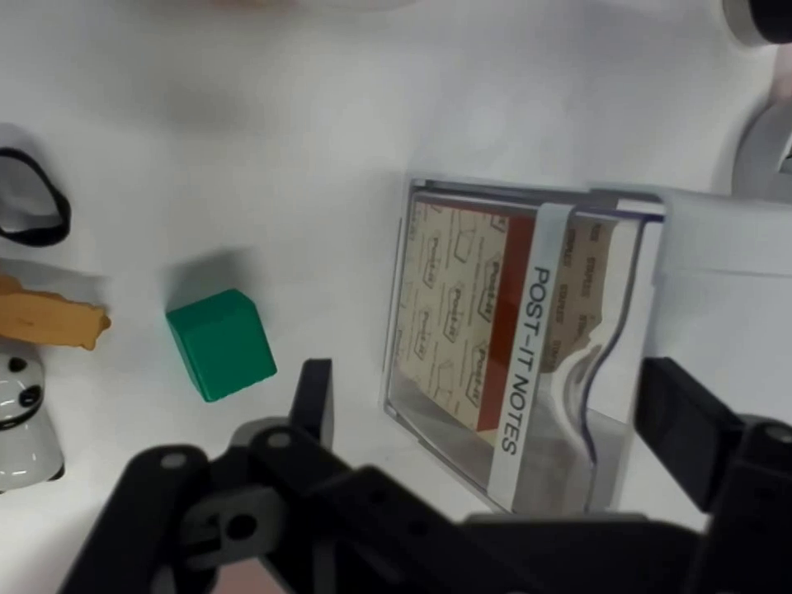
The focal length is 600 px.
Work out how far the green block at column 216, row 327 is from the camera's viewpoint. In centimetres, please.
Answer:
22.2
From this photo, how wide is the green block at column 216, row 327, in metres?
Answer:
0.031
